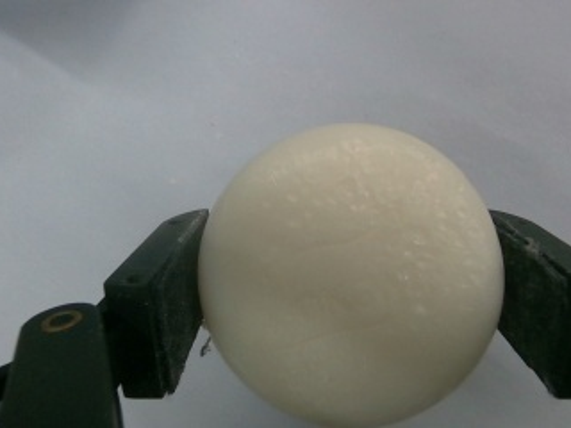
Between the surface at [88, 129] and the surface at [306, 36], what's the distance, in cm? 8.8
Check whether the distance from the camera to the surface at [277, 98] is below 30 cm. Yes
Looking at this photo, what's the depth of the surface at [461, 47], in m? 0.128
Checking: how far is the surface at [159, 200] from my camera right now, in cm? 14.3
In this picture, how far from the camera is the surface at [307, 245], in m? 0.075
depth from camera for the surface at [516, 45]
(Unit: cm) 12.5
